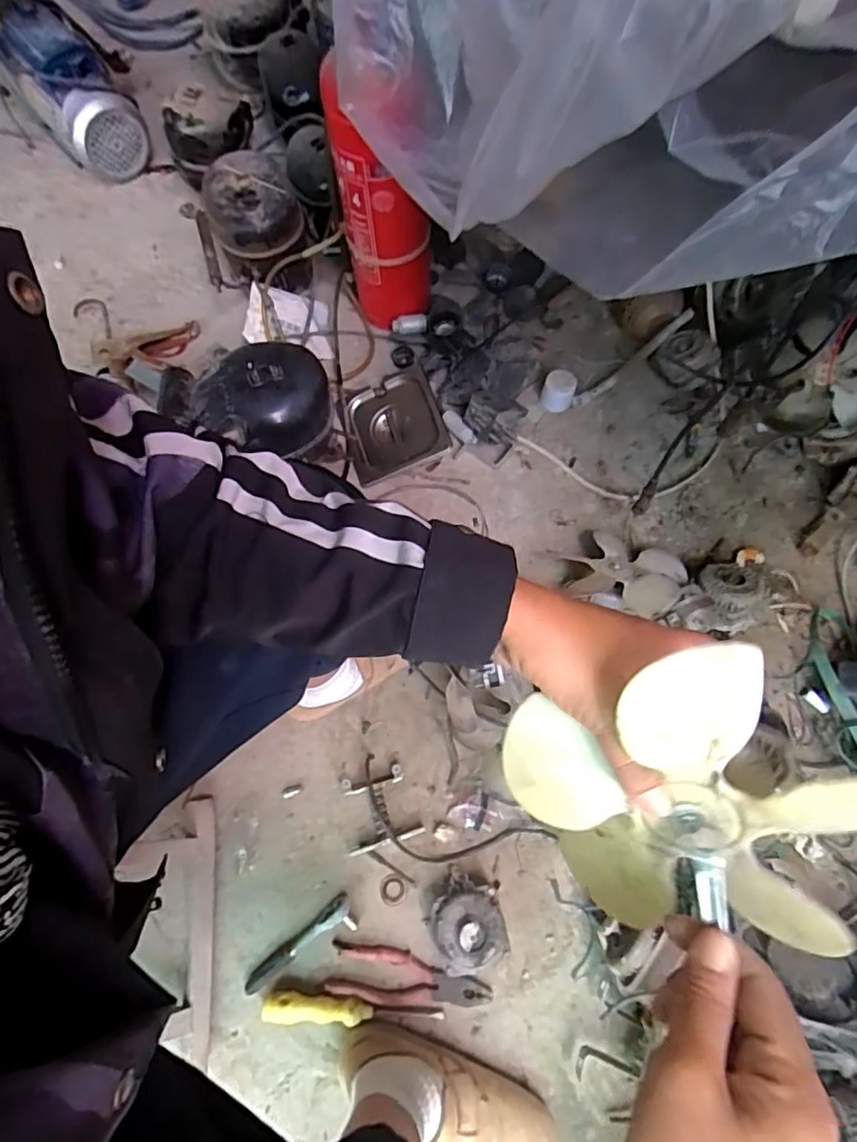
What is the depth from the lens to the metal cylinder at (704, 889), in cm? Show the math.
Opposite edges: (704, 856), (704, 924)
Real size across the view ≈ 3.3 cm
Size in the image = 924 - 856 = 68 px
Focal length ≈ 560 px
Depth = focal length × real size / size in the image = 560 × 3.3 / 68 = 27.2 cm
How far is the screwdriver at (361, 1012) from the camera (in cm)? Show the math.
Opposite edges: (261, 1007), (443, 1014)
Real size across the view ≈ 21.3 cm
Size in the image = √((443 - 261)² + (1014 - 1007)²) = 182 px
Depth = focal length × real size / size in the image = 560 × 21.3 / 182 = 65.5 cm
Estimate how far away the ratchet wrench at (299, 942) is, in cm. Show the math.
Opposite edges: (247, 995), (350, 906)
Real size across the view ≈ 16.5 cm
Size in the image = √((350 - 247)² + (995 - 906)²) = 136 px
Depth = focal length × real size / size in the image = 560 × 16.5 / 136 = 67.9 cm
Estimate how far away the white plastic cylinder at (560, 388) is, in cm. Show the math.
Opposite edges: (558, 369), (558, 413)
Real size across the view ≈ 7.4 cm
Size in the image = 413 - 369 = 44 px
Depth = focal length × real size / size in the image = 560 × 7.4 / 44 = 94.2 cm
